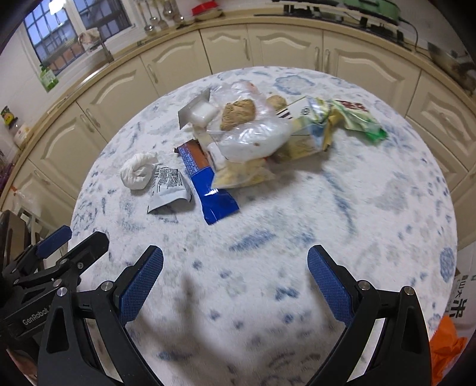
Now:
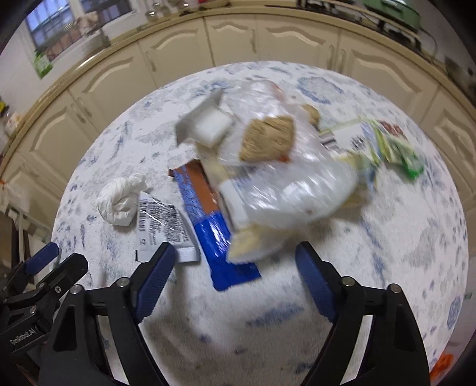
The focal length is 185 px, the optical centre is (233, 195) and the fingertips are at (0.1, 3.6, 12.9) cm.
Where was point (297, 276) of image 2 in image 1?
[268, 210]
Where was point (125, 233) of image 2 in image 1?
[140, 196]
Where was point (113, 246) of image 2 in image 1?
[130, 206]
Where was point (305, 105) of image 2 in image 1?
[275, 96]
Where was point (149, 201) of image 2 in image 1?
[160, 168]
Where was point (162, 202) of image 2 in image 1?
[169, 167]
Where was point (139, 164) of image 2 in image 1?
[151, 149]
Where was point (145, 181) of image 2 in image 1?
[157, 157]
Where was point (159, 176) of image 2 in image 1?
[167, 155]
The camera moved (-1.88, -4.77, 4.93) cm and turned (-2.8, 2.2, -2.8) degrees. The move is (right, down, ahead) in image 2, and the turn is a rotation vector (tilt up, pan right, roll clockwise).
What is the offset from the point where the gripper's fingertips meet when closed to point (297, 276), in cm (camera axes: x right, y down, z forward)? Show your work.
Same point in image 1: (268, 210)
Lens distortion: too large to triangulate
Depth by eye: about 10.9 cm
Right of the camera: about 4.2 cm
Down from the camera: about 5.4 cm
From the fingertips = (right, down, depth) - fingertips = (4.2, 5.4, 10.9) - (0.1, 3.6, 12.9) = (4.1, 1.8, -2.0) cm
Would closing now pinch that exact spot? maybe
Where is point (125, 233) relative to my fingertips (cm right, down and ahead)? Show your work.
Same point in image 1: (140, 196)
Lens distortion: too large to triangulate
Depth by eye: about 13.9 cm
Right of the camera: about -9.4 cm
Down from the camera: about 3.4 cm
From the fingertips = (right, down, depth) - fingertips = (-9.4, 3.4, 13.9) - (0.1, 3.6, 12.9) = (-9.5, -0.2, 1.0) cm
Would closing now pinch that exact spot? no
